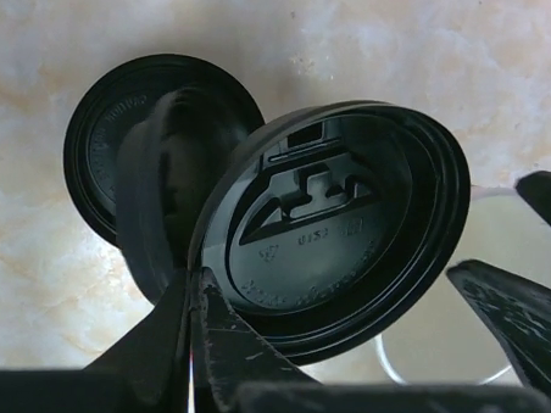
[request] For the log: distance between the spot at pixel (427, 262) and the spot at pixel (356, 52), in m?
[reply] ~0.145 m
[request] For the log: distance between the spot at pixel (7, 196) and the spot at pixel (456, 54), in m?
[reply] ~0.253 m
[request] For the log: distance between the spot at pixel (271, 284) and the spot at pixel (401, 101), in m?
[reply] ~0.173 m
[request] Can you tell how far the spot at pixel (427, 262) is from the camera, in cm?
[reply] ~18.4 cm
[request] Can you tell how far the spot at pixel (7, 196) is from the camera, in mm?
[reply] ~244 mm
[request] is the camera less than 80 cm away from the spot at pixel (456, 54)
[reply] Yes
